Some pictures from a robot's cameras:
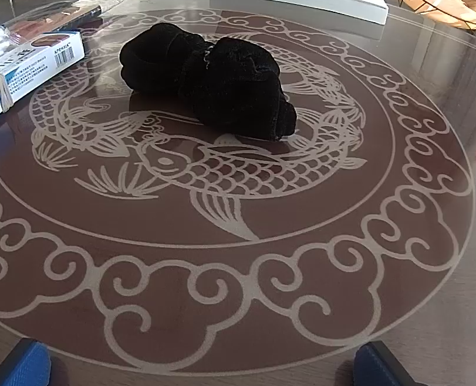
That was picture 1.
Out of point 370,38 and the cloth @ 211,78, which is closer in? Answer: the cloth @ 211,78
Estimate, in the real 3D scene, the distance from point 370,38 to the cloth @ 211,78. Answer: ~9.2 inches
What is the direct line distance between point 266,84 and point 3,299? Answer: ~5.9 inches
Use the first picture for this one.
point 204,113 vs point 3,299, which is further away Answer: point 204,113
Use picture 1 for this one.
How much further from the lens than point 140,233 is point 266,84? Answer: ~1.2 inches
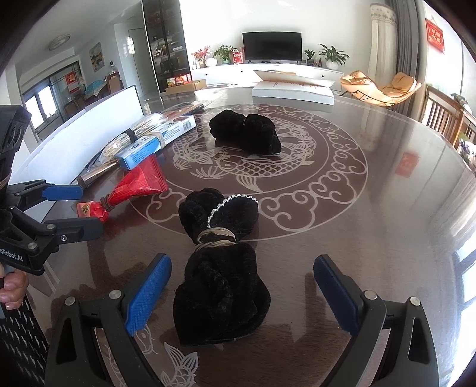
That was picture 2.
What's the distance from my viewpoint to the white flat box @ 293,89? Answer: ~14.6 inches
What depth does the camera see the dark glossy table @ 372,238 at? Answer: ~5.1 inches
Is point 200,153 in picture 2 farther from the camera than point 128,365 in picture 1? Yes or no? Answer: yes
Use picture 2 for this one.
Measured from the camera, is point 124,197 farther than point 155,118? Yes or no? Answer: no
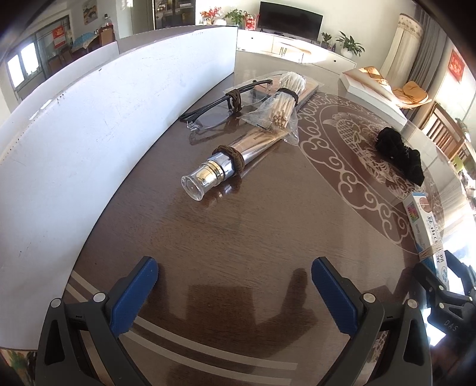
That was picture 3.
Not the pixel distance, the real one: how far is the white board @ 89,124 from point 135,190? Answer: ~2.8 inches
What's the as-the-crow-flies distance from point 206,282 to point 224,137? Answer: ~5.6 inches
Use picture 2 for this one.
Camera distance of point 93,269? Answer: ~5.1 inches
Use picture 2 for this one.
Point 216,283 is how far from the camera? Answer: ~3.2 inches
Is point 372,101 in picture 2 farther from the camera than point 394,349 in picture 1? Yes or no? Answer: yes
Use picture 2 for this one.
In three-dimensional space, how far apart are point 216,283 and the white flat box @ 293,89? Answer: ~17.7 inches
